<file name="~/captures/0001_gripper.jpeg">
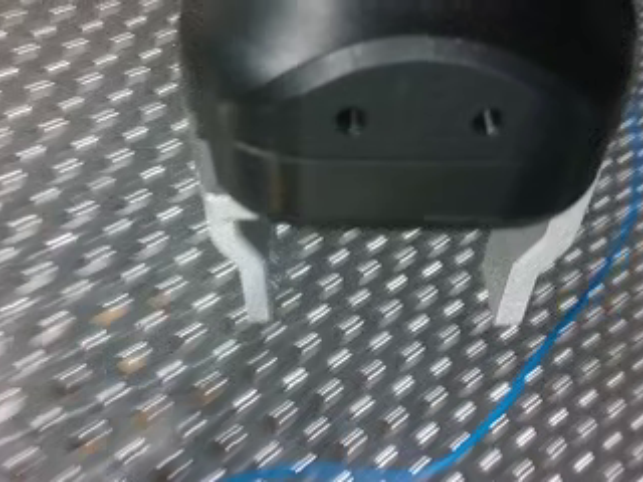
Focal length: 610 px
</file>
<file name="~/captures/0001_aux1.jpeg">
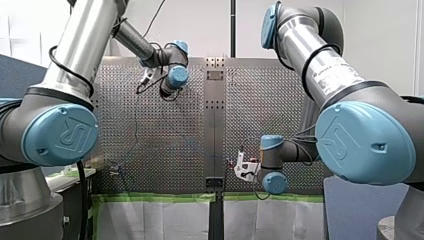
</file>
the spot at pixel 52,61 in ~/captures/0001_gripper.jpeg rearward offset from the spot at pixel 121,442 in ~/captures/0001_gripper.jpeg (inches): 2.5
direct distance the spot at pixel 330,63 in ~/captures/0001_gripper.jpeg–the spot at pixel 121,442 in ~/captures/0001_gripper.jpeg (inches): 6.6
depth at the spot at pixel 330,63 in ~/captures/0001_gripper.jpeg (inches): 2.9
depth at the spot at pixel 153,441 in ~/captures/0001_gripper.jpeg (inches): 8.1
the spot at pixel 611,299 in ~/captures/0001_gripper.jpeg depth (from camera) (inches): 11.5
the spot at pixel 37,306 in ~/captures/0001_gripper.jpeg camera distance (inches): 8.5
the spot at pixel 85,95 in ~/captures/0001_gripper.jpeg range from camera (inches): 10.3
